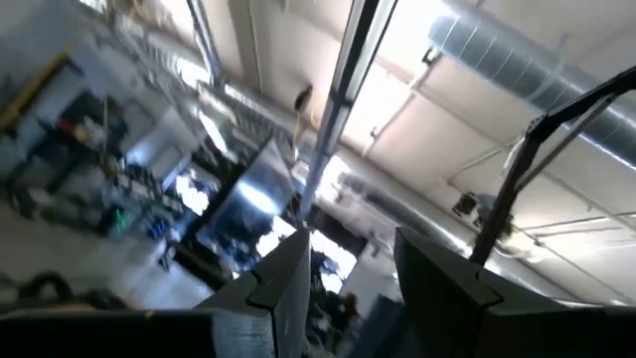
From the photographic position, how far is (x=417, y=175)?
389.6 cm

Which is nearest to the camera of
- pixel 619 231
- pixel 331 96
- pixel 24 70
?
pixel 331 96

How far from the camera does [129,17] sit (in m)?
4.002

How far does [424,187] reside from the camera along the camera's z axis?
400.6 centimetres

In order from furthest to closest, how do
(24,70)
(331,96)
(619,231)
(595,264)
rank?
1. (24,70)
2. (595,264)
3. (619,231)
4. (331,96)

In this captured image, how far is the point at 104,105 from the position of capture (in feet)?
14.052

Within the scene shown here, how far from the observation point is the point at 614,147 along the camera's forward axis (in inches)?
68.73

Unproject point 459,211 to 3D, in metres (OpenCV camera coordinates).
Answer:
(1.637, 0.342, 3.780)

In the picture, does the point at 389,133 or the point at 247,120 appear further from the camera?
the point at 247,120

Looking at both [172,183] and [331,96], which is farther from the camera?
[172,183]

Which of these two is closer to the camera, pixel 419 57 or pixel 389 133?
pixel 419 57

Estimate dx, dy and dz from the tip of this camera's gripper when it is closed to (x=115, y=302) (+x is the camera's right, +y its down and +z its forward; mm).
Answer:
(-477, 255, 616)

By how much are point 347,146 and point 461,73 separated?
77.84 inches

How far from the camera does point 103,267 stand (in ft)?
11.384

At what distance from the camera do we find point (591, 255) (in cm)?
319.9

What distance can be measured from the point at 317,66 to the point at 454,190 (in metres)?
2.081

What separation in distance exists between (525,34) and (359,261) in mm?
3793

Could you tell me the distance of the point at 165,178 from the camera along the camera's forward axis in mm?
4796

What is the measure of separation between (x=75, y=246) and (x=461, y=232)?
454.8cm

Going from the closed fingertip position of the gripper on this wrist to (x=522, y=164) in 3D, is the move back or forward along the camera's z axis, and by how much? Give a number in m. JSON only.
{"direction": "forward", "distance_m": 0.703}

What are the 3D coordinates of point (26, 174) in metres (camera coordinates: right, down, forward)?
(-3.464, -0.092, 3.747)

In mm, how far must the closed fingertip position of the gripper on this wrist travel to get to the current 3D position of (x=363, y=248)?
5150

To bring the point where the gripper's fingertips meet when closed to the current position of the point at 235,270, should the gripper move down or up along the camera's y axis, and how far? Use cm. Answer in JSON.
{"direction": "down", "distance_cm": 33.9}

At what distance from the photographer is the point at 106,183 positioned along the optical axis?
14.042ft

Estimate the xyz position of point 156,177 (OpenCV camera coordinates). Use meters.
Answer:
(-2.420, -0.071, 4.723)

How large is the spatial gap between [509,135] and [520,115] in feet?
0.821

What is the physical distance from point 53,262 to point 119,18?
3070mm
